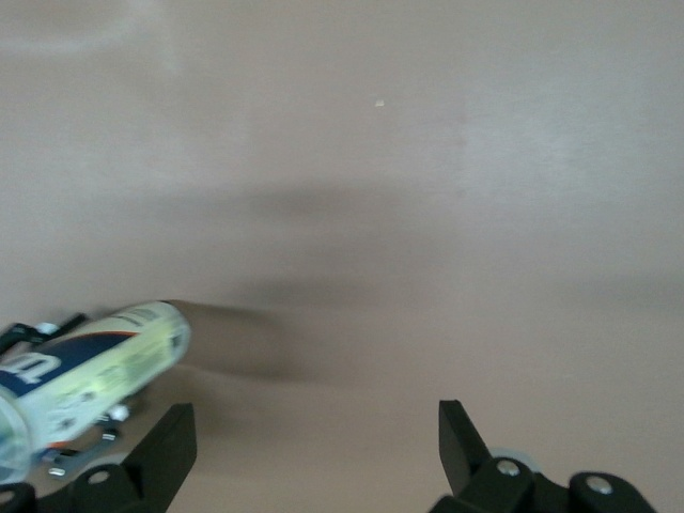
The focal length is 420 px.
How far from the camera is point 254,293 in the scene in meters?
0.44

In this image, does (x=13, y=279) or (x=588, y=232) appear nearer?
(x=588, y=232)

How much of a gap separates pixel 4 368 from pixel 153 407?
9.05 inches

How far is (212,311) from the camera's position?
1.477ft

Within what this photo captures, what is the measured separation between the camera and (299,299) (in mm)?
433

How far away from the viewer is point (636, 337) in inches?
15.41

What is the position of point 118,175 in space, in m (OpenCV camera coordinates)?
(-0.240, -0.087, 0.435)

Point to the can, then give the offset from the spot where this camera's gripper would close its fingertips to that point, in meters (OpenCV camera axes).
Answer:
(96, 369), offset (-0.185, 0.028, 0.160)

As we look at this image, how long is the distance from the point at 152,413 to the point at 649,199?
22.27 inches

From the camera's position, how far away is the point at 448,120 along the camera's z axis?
0.38m

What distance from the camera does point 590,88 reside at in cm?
35.6

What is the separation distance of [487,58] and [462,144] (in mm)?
77

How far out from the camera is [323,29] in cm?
37.8

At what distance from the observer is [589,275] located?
38.7 cm

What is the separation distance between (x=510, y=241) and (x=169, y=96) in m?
0.36

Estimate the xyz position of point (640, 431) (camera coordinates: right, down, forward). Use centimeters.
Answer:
(29.5, 17.3, 40.8)

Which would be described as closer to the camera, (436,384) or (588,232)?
(588,232)

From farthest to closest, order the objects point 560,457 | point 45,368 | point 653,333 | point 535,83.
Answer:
1. point 560,457
2. point 653,333
3. point 535,83
4. point 45,368
